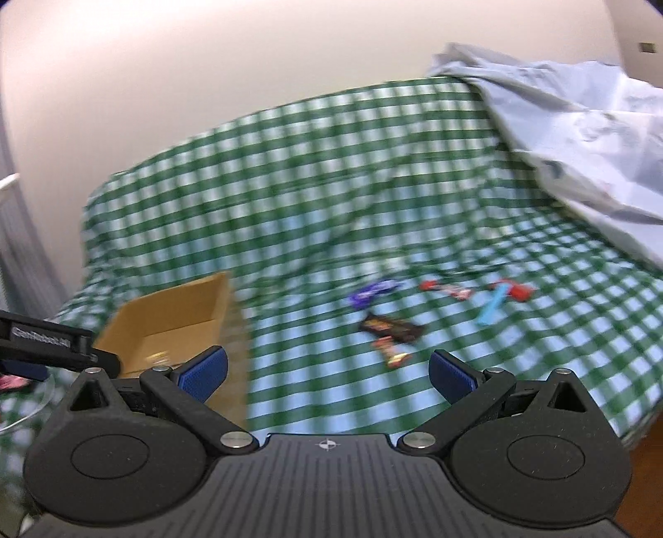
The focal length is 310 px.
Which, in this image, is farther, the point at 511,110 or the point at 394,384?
the point at 511,110

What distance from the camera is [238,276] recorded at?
0.744m

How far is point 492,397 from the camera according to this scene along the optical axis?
71 mm

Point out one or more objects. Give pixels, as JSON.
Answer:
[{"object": "crumpled pale blue quilt", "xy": [580, 136]}]

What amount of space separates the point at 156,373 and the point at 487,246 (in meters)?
0.745

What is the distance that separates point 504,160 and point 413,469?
918 mm

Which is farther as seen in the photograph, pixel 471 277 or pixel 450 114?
pixel 450 114

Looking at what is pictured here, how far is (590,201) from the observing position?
1.851 feet

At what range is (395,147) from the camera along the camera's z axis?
2.335 ft

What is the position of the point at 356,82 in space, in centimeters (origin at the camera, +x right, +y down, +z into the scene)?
(8.1, -55.5, 75.8)

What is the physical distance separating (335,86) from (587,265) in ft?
2.592

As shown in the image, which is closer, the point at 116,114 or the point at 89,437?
the point at 89,437

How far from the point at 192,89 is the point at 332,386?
851 millimetres

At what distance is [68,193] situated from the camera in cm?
78.0

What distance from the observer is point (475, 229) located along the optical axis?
0.692m

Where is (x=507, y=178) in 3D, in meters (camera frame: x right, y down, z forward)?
(0.506, -0.278, 0.739)

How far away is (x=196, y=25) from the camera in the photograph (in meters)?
0.626

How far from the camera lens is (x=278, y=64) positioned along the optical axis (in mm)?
714
